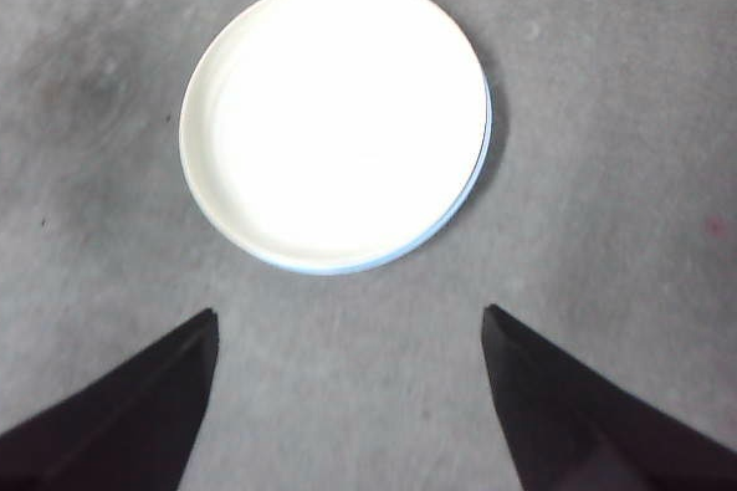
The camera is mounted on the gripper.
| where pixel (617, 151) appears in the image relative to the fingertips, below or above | above |
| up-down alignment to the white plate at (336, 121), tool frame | down: 0.025 meters |
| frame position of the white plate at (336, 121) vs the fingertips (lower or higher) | higher |
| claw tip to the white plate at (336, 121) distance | 0.285 meters |
